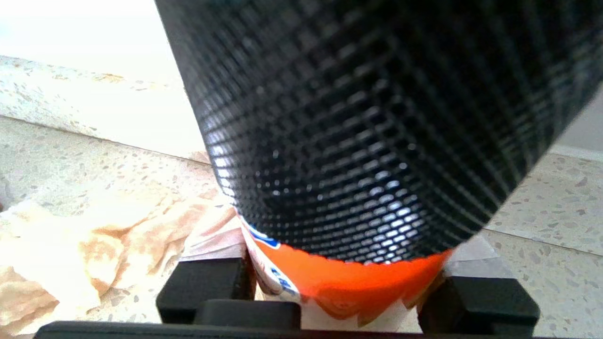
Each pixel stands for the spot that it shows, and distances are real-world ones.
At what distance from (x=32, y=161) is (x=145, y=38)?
4.38 inches

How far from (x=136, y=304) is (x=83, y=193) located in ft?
0.266

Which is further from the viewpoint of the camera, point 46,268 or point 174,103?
point 174,103

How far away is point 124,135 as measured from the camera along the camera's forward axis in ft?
0.621

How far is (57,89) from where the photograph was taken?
0.592ft

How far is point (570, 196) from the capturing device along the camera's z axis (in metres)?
0.143

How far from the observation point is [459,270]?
0.081 meters

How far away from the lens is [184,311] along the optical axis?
7.1 cm

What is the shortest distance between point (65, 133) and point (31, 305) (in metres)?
0.126

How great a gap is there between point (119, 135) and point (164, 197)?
0.215 ft

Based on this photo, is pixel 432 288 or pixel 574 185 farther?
pixel 574 185

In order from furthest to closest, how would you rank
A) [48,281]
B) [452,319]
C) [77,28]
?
1. [77,28]
2. [48,281]
3. [452,319]

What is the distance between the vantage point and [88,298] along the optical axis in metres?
0.128

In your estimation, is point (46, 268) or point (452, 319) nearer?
point (452, 319)

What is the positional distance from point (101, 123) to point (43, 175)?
44 millimetres

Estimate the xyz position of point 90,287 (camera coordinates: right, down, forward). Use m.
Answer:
(-0.090, 0.050, 0.130)

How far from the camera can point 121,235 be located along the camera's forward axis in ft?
0.466

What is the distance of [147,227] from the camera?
14.2 cm

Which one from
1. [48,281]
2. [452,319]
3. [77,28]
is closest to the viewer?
[452,319]

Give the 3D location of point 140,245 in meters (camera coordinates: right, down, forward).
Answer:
(-0.075, 0.034, 0.141)

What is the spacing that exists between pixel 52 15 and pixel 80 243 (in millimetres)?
122

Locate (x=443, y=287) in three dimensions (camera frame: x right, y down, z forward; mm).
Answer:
(37, 30, 80)

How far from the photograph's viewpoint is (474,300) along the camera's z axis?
73mm
